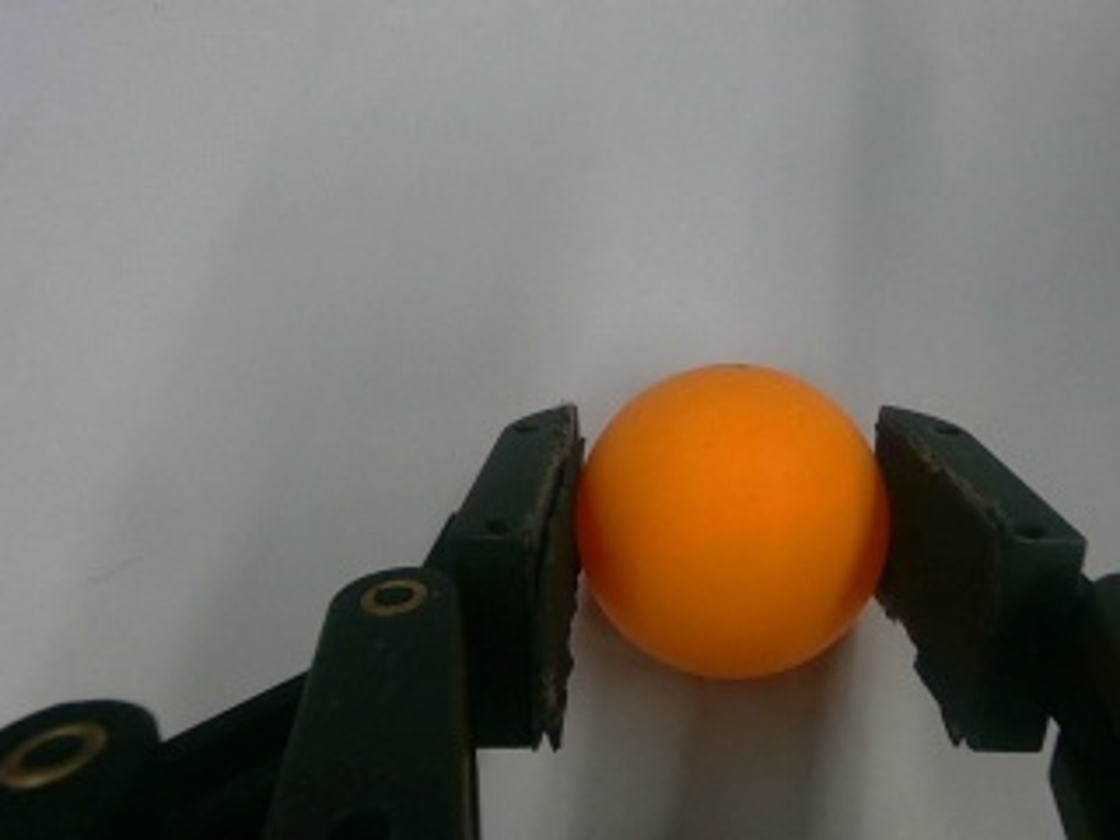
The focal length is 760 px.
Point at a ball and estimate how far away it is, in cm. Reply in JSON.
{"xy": [733, 519], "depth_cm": 7.3}
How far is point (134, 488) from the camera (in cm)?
12.4
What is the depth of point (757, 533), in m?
0.073
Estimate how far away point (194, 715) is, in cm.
11.1
